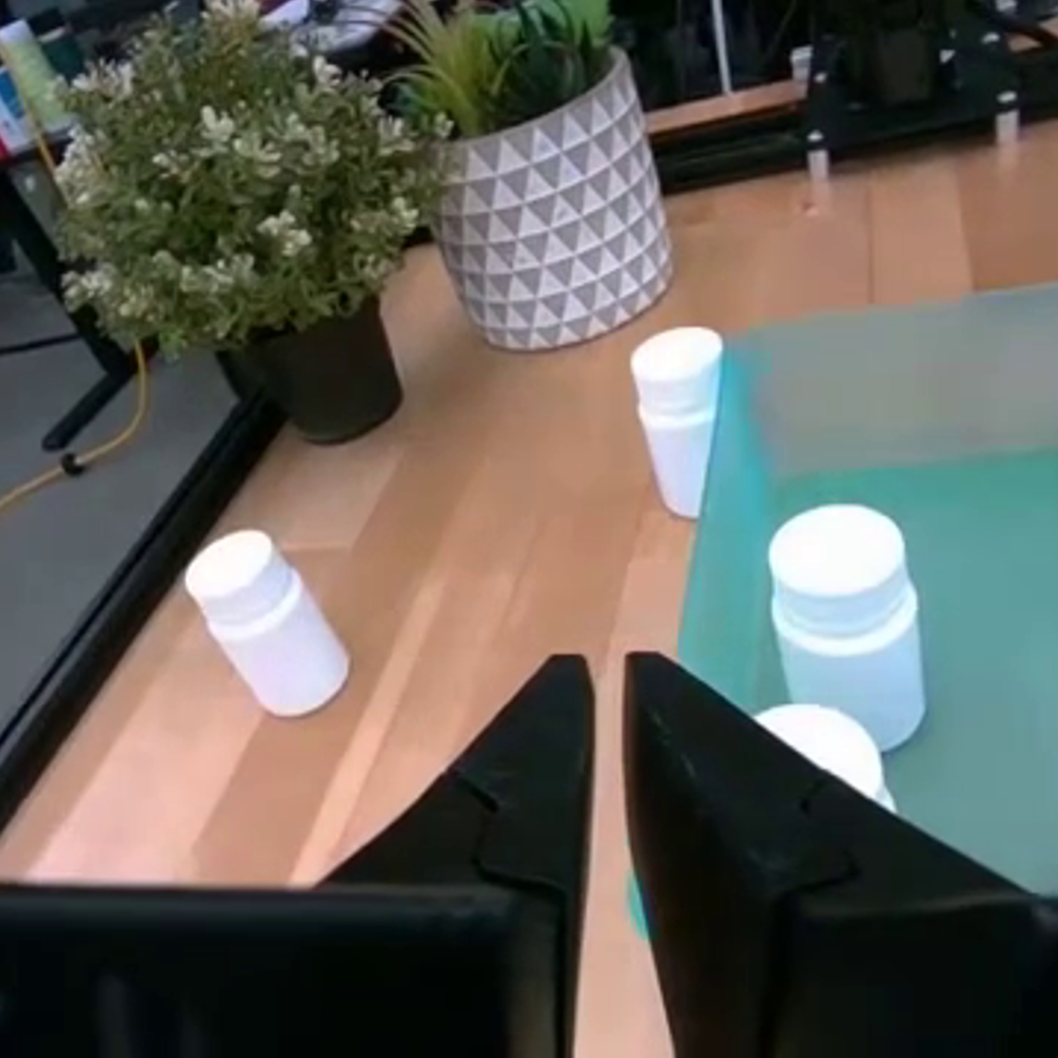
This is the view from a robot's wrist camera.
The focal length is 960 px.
**Question:** Scanning this photo from top to bottom, which of the white bottle at pixel (269, 629) or the plant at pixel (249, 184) do you reach last?
**Answer:** the white bottle

**Question:** In a top-to-bottom list of what's in the photo, would the white bottle at pixel (269, 629) be placed after the plant?
**Answer:** yes

**Question:** Stitching this image onto the right end of a panorama, would the plant sit nearer the stitch line than the far edge?
**Answer:** yes

